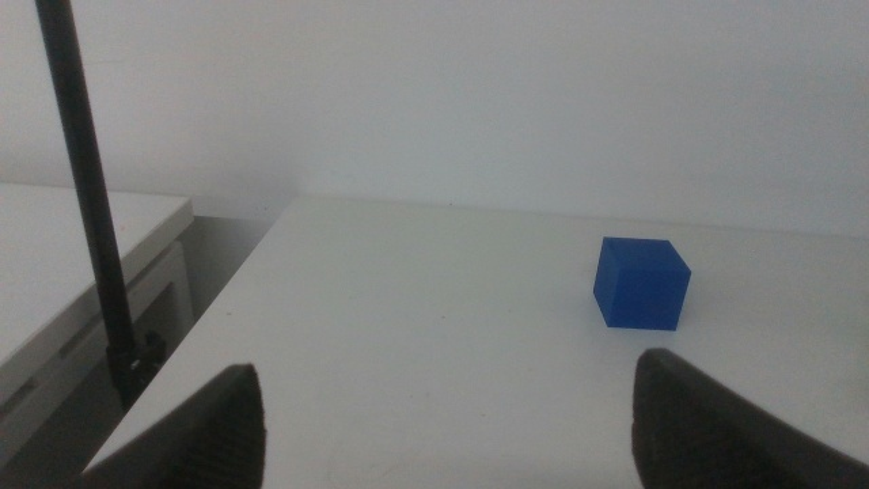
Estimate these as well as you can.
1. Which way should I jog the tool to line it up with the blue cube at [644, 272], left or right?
right
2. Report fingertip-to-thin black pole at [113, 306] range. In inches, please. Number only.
17.0
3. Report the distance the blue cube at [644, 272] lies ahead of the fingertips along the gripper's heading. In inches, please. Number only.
11.9
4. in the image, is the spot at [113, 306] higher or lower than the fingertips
higher
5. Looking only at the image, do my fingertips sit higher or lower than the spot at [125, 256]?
lower
